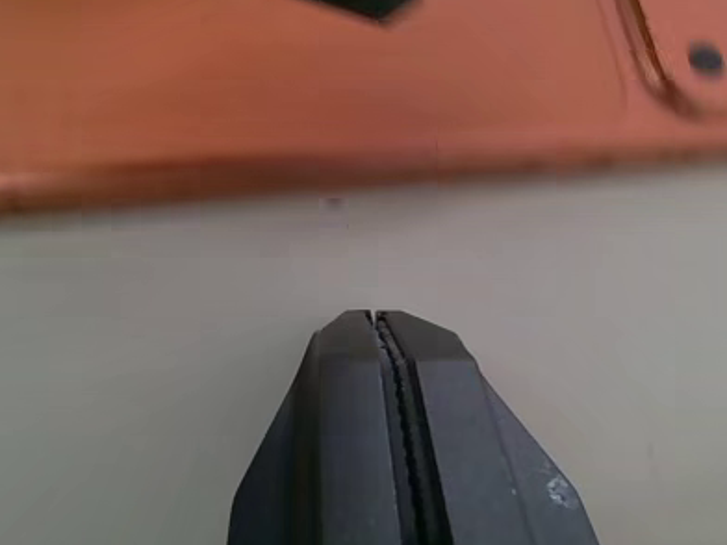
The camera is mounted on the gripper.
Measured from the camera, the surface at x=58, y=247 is 0.100 m away.
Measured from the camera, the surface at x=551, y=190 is 0.123 m away.
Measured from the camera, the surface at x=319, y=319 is 0.102 m away.
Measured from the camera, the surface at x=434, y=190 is 0.118 m away.
